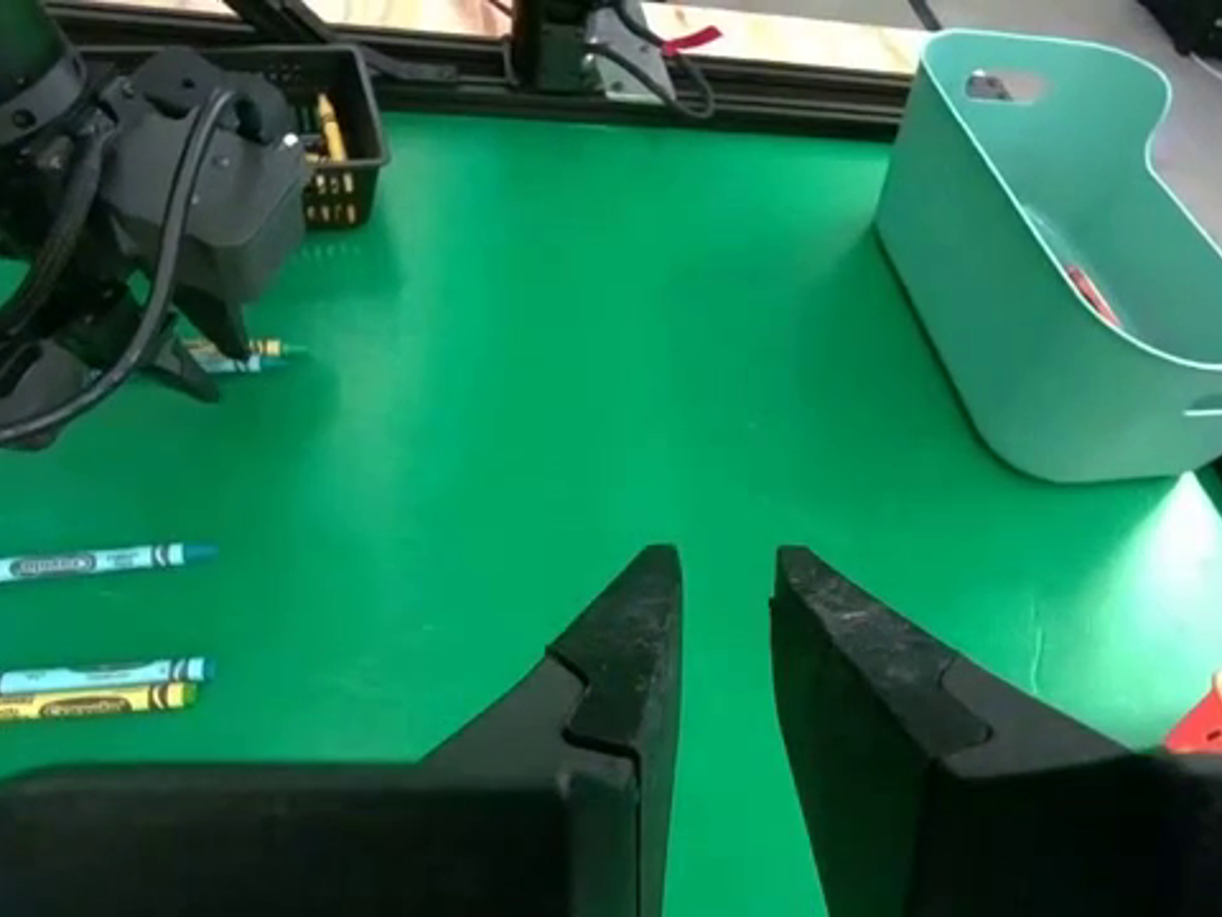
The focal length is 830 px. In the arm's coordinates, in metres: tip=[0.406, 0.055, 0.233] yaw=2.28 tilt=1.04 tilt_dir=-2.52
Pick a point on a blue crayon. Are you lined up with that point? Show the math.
Blue crayon: at (154, 556)
Spot straight below the gripper: below the image
Gap right in the image ≈ -0.184 m
Gap up in the image ≈ 0.121 m
Image right, in the arm's axes = (cos(yaw), sin(yaw)) = (cos(2.28), sin(2.28)) = (-0.651, 0.759)
Image up, in the arm's axes = (-sin(yaw), cos(yaw)) = (-0.759, -0.651)
Move = gap right * image right + gap up * image up = -0.184 * (-0.651, 0.759) + 0.121 * (-0.759, -0.651) = (0.028, -0.218) m
Goal = tip + move = (0.406, 0.055) + (0.028, -0.218) = (0.434, -0.163) m
Length of the move = sqrt(0.028^2 + (-0.218)^2) = 0.220 m
Lined up (within 0.02 m)? 0.220 >= 0.02, so no
